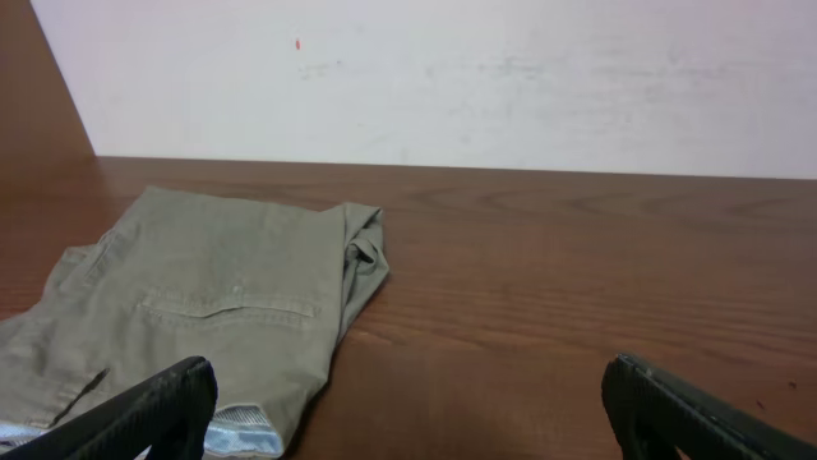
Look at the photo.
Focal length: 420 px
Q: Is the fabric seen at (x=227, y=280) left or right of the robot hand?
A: left
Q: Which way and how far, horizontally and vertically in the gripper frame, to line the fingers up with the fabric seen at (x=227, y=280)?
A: left: 5.9 in, down: 4.4 in
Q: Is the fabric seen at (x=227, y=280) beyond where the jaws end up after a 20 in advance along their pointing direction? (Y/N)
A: N
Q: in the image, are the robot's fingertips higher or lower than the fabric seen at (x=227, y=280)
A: lower
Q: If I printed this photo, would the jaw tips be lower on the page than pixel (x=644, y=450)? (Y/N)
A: N
